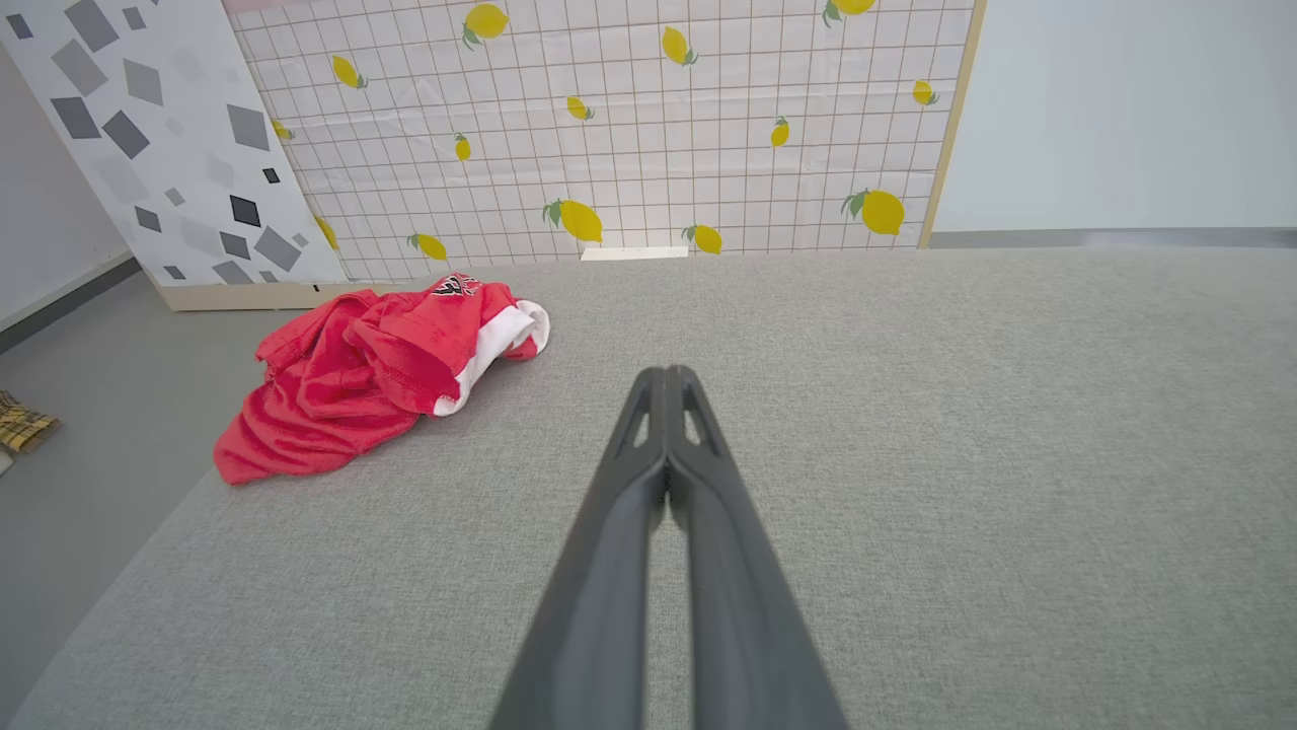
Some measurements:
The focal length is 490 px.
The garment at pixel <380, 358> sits 29cm from the camera.
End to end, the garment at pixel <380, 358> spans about 21cm.
